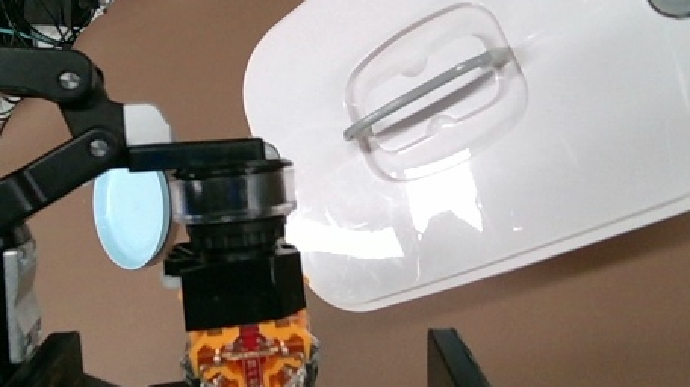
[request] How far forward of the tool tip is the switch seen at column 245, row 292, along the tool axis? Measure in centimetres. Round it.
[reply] 2
